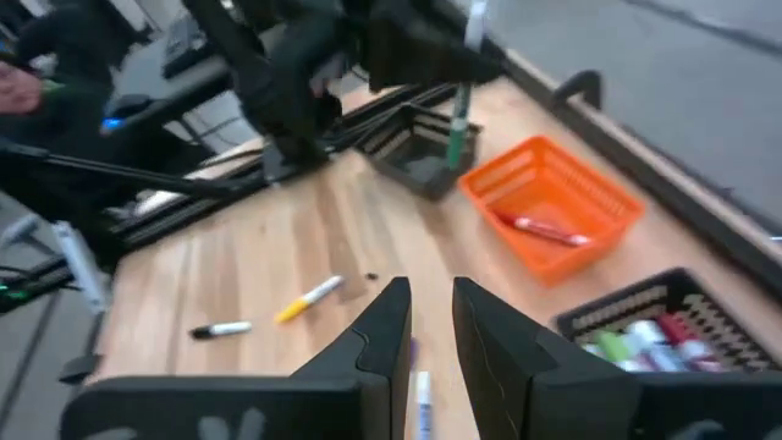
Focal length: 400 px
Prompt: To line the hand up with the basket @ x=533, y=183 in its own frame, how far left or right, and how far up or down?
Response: right 158 millimeters, down 68 millimeters

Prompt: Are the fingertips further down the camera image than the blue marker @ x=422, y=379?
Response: no

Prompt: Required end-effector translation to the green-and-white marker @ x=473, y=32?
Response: right 40 millimeters, up 80 millimeters, forward 175 millimeters

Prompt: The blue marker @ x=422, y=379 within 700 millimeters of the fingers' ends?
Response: yes

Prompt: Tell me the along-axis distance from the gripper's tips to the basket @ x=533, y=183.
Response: roughly 362 millimeters

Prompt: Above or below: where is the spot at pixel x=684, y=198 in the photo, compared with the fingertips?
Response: above

